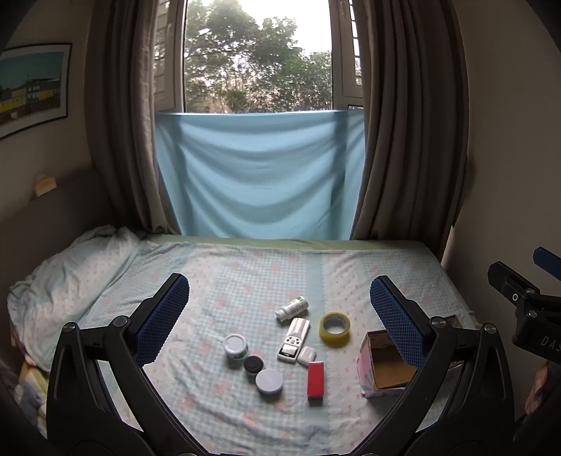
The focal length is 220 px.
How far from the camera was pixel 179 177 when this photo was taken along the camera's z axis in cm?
122.0

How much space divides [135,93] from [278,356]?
1.256 meters

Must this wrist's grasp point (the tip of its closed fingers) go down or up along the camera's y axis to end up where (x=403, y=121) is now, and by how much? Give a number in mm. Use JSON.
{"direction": "up", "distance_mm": 443}

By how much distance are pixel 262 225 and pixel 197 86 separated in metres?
0.929

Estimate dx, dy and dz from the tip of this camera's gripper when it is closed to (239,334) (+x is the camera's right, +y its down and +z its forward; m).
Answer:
(-0.119, 0.311, 0.418)

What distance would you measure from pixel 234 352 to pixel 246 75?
4.066 feet

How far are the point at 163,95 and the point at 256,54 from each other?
23.50 inches

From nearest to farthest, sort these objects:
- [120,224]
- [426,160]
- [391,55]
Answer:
[391,55] < [426,160] < [120,224]

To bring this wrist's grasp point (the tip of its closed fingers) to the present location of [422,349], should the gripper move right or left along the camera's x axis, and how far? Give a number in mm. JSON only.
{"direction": "right", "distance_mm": 57}

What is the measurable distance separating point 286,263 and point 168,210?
2.768 ft

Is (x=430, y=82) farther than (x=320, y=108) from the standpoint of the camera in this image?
No

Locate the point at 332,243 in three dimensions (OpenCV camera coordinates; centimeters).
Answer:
(25.3, 13.8, 102.6)

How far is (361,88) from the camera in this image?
930 millimetres

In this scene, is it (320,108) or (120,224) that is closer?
(320,108)

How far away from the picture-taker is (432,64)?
63.4cm

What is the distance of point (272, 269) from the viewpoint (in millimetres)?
880

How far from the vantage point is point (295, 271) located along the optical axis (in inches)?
34.12

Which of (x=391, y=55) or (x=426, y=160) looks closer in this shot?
(x=391, y=55)

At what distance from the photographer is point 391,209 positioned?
98.2 centimetres

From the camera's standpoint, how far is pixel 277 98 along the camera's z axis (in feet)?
3.390

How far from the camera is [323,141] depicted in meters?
1.073

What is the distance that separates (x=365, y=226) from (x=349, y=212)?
0.169m

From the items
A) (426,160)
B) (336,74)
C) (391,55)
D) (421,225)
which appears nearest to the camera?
(391,55)

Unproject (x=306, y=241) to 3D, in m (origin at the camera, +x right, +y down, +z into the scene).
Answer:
(0.127, 0.130, 1.047)

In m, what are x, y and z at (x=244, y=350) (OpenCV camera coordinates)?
(-0.101, 0.376, 0.508)

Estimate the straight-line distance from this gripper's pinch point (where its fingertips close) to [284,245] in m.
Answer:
0.894

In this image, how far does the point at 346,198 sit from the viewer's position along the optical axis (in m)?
1.186
